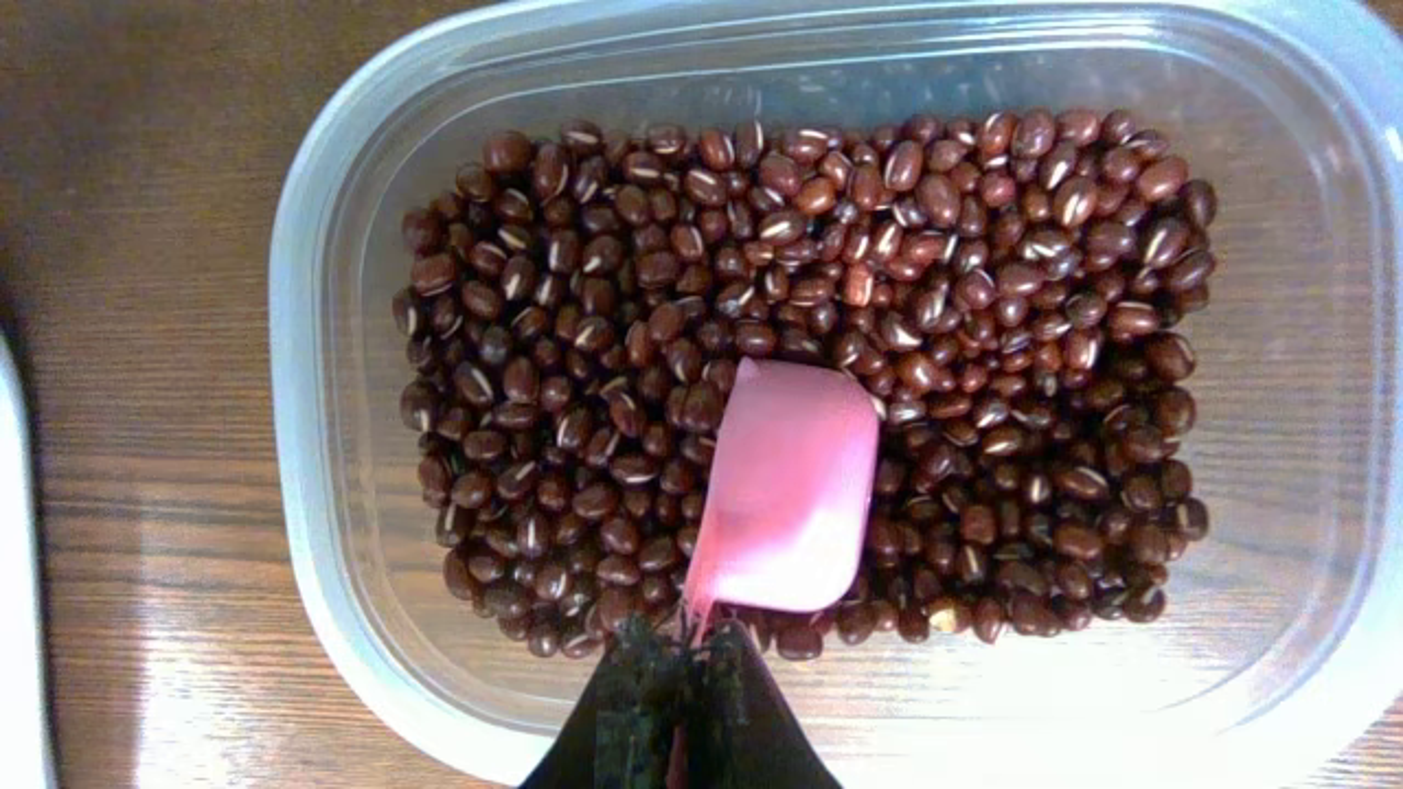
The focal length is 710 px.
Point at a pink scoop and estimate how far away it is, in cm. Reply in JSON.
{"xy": [777, 551], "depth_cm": 10.3}
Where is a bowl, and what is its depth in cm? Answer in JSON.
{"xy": [529, 62], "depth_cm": 10.4}
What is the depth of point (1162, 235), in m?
0.115
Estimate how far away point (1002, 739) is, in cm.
16.9
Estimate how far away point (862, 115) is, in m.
0.119
